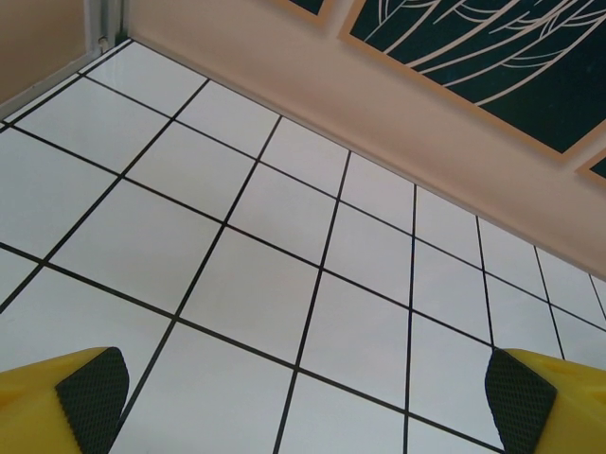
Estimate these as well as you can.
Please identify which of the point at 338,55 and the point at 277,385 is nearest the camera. The point at 277,385, I think.
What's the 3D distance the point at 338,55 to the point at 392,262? approx 25.3 cm
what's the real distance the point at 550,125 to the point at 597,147 About 6.6 cm, straight-line.
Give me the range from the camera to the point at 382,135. 50.5 cm or so.
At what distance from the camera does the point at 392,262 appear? I'd say 39.9 cm.
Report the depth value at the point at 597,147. Around 45.1 cm.
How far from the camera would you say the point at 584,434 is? I'd estimate 6.3 cm.
